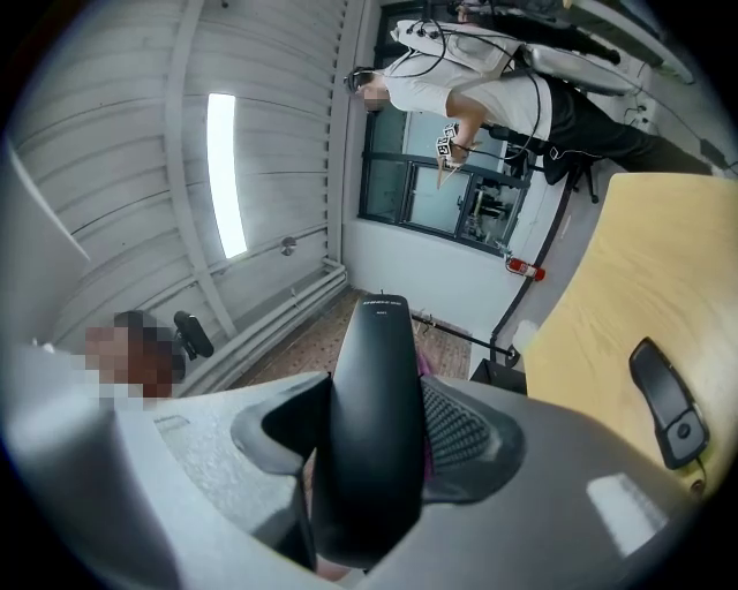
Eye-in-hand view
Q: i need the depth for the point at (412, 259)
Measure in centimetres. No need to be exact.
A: 208 cm
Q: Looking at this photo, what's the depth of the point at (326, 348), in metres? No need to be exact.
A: 1.74 m
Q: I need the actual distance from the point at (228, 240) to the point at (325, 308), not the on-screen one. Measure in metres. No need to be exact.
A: 1.48 m
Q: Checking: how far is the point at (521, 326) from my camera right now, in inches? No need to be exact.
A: 37 in
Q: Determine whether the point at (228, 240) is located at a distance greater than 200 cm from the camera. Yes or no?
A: no
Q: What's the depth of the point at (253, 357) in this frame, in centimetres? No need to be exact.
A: 139 cm
